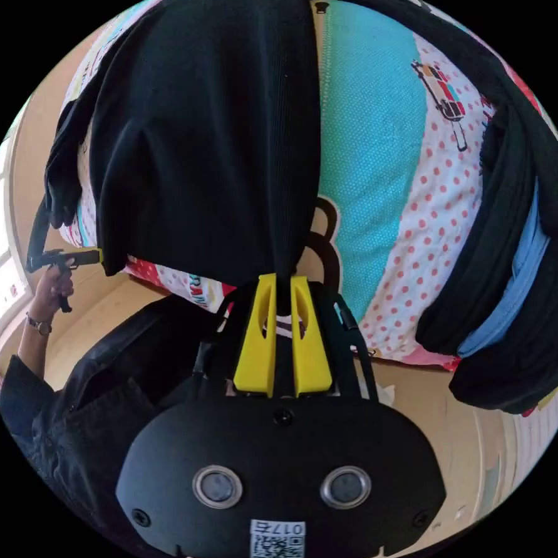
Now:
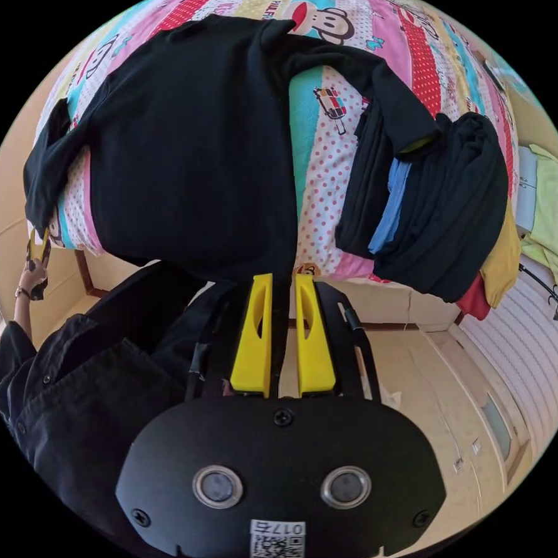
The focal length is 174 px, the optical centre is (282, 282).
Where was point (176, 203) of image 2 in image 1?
[181, 244]
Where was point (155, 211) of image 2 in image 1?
[158, 250]
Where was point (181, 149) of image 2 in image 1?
[181, 160]
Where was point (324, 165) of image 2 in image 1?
[432, 204]
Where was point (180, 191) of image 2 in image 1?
[184, 228]
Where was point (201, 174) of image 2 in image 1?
[213, 204]
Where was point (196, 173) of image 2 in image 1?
[204, 201]
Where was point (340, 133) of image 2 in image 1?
[460, 147]
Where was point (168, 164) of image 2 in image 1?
[166, 184]
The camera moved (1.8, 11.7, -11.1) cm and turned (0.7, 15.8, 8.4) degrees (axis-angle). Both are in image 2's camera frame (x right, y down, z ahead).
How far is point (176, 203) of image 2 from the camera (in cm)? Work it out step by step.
Match in image 1: (181, 244)
Lens distortion: too large to triangulate
Estimated depth: about 25.3 cm
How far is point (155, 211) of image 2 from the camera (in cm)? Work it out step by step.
Match in image 1: (158, 250)
Lens distortion: too large to triangulate
Estimated depth: about 25.5 cm
